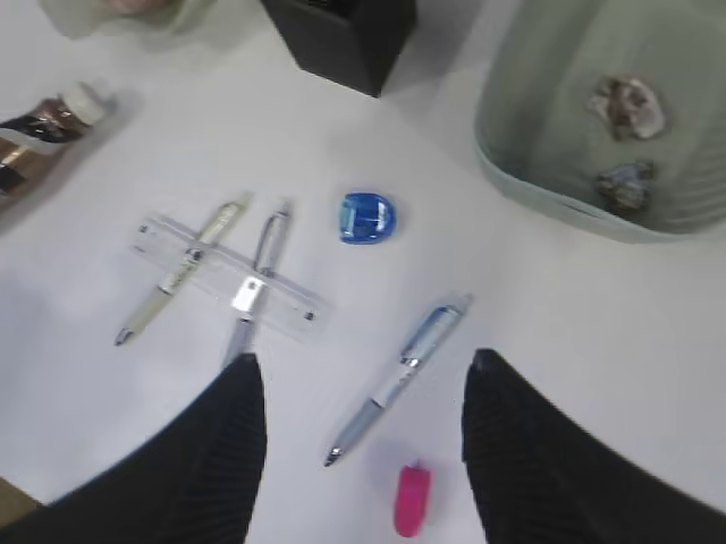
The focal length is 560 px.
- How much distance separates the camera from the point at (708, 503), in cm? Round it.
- 35 centimeters
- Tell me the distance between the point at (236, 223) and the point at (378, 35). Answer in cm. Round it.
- 17 centimeters
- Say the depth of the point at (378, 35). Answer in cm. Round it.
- 38 centimeters
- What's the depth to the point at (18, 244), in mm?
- 464 millimeters
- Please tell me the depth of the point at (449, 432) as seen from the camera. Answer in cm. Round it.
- 38 centimeters
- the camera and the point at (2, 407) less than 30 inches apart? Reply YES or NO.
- YES
